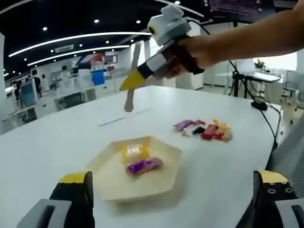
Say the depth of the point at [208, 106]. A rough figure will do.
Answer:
Around 65 centimeters
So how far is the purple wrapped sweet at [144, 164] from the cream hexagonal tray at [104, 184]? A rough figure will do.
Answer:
Around 10 centimeters
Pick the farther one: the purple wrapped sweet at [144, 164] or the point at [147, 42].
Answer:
The point at [147, 42]
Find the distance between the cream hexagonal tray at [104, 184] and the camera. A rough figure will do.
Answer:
Around 26 centimeters
